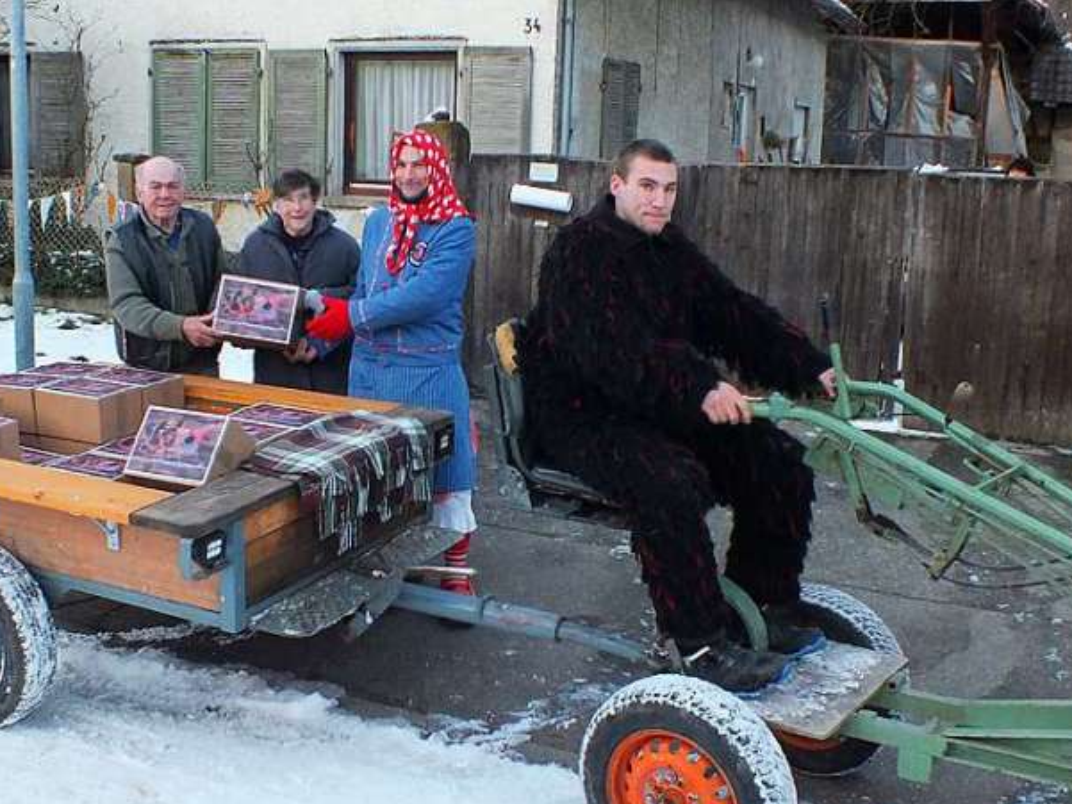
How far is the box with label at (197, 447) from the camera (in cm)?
425.4
